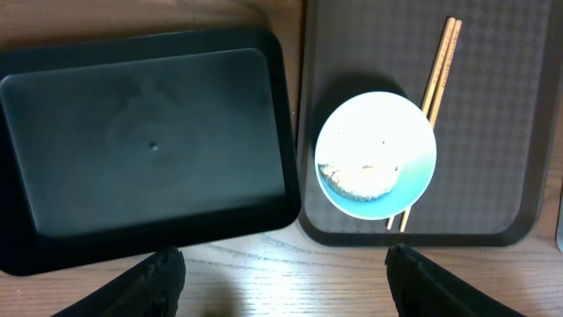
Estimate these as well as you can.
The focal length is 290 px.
> teleop here, will the light-blue bowl @ 378,114 fit between the pads at 2 inches open?
no
